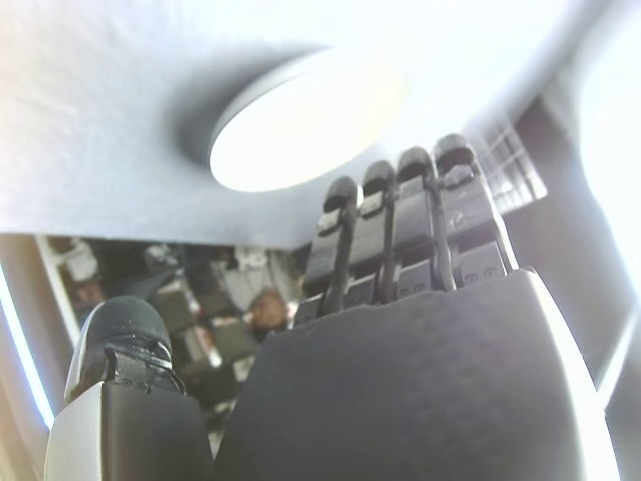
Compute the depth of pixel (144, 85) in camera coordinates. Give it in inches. ~6.8 inches.
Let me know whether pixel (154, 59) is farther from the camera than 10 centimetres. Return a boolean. True
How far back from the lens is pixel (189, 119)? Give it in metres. ~0.217 metres.
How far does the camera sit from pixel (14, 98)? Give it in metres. ~0.146 metres.
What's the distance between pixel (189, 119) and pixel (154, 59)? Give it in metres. ~0.058 metres.
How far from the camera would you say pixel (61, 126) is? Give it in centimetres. ~17.5 centimetres.
